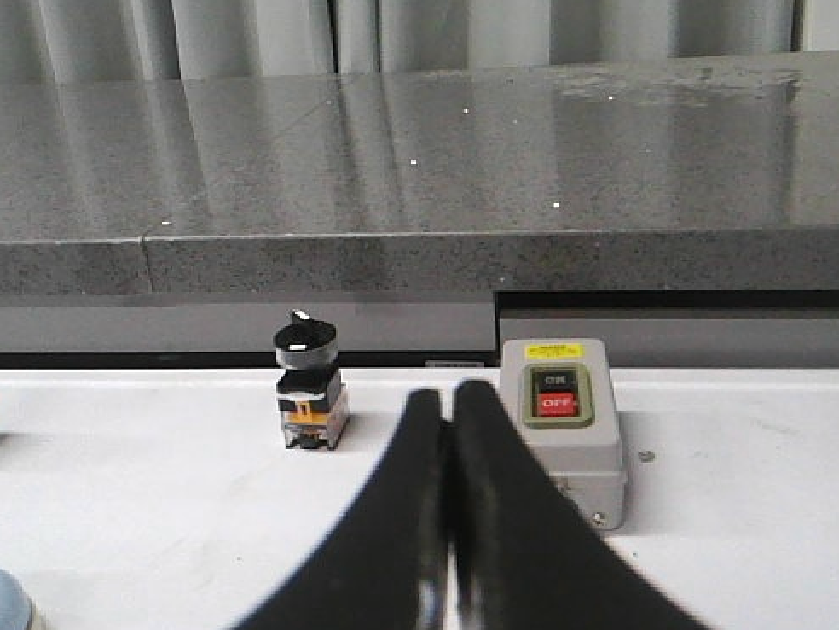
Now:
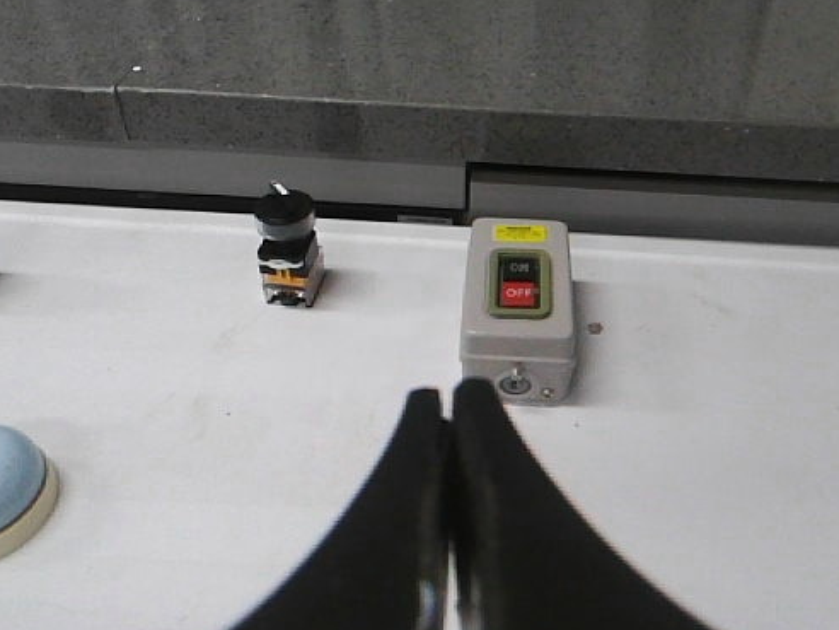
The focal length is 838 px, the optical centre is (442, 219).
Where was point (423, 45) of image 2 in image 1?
[446, 192]
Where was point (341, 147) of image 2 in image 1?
[366, 285]
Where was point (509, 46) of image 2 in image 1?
[530, 188]
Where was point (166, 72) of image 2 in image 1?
[194, 223]
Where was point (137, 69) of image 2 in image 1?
[166, 223]
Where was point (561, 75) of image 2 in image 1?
[585, 205]
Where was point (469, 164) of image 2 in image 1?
[497, 296]
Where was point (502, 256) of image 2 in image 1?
[536, 371]
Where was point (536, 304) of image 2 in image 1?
[576, 413]
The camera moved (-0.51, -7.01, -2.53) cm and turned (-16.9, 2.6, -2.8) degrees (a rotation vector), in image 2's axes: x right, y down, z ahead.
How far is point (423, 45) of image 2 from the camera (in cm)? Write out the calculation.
Same point in image 1: (446, 192)
Lens distortion: small
With the camera's turn undone = (446, 192) rotated by (16.9, -2.6, 2.8) degrees = (415, -66)
Shift in y = -66 - 45 = -111 px
Pixels from centre = -66 - 219 = -285 px
Depth = (focal length · move down - pixels from centre · move ahead) / shift = (838 · (-7.01) - (-285) · (-2.53)) / (-111) = (-5874.38 - 721.05) / (-111) = -6595.43 / (-111) = 59.4 cm
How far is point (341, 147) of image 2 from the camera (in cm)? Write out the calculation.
Same point in image 1: (366, 285)
Lens distortion: small
With the camera's turn undone = (366, 285) rotated by (16.9, -2.6, 2.8) degrees = (328, 30)
Shift in y = 30 - 147 = -117 px
Pixels from centre = 30 - 219 = -189 px
Depth = (focal length · move down - pixels from centre · move ahead) / shift = (838 · (-7.01) - (-189) · (-2.53)) / (-117) = (-5874.38 - 478.17) / (-117) = -6352.55 / (-117) = 54.3 cm
